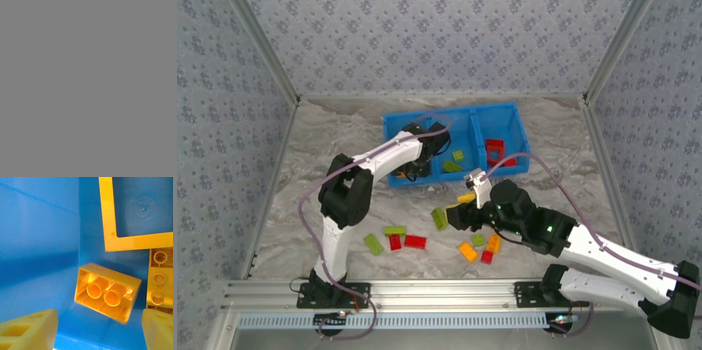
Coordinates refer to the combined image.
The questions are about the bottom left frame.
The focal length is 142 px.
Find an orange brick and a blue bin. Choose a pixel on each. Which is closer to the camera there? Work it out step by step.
Orange brick: at (106, 292), depth ≈ 11.5 cm
Blue bin: at (27, 249), depth ≈ 8.9 cm
Comparison: 8.9 < 11.5
Closer to the camera: blue bin
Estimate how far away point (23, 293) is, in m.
0.088
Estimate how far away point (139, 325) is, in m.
0.124
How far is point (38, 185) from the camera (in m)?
0.092
